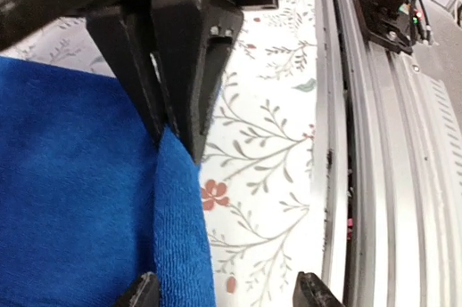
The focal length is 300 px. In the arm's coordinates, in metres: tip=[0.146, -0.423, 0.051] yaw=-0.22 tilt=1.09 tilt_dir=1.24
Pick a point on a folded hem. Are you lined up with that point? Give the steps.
Folded hem: at (183, 254)
Where the gripper would land if lowered vertically: (220, 291)
Error right in the image ~ -0.015 m
Error up in the image ~ 0.012 m
Image right, in the arm's axes = (cos(yaw), sin(yaw)) = (cos(-0.22), sin(-0.22)) = (0.976, -0.218)
Image up, in the arm's axes = (-sin(yaw), cos(yaw)) = (0.218, 0.976)
Move = error right * image right + error up * image up = -0.015 * (0.976, -0.218) + 0.012 * (0.218, 0.976) = (-0.012, 0.015) m
Target = tip + move = (0.146, -0.423) + (-0.012, 0.015) = (0.134, -0.408) m
Length of the move = sqrt((-0.012)**2 + 0.015**2) = 0.019 m
Lined up (within 0.02 m)? 0.019 < 0.02, so yes
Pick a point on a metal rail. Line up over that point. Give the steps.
Metal rail: at (390, 191)
Where the gripper would land if lowered vertically: (220, 291)
Error right in the image ~ 0.128 m
Error up in the image ~ 0.066 m
Image right, in the arm's axes = (cos(yaw), sin(yaw)) = (cos(-0.22), sin(-0.22)) = (0.976, -0.218)
Image up, in the arm's axes = (-sin(yaw), cos(yaw)) = (0.218, 0.976)
Move = error right * image right + error up * image up = 0.128 * (0.976, -0.218) + 0.066 * (0.218, 0.976) = (0.139, 0.037) m
Target = tip + move = (0.146, -0.423) + (0.139, 0.037) = (0.285, -0.386) m
Length of the move = sqrt(0.139**2 + 0.037**2) = 0.144 m
Lined up already (within 0.02 m)? 0.144 >= 0.02, so no
